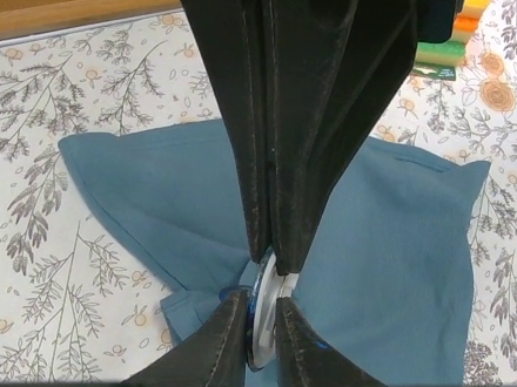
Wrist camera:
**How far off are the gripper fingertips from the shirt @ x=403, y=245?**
10.7 inches

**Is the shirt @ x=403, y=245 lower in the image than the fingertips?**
no

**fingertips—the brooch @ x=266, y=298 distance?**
0.5 inches

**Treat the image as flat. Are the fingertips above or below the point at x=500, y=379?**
above

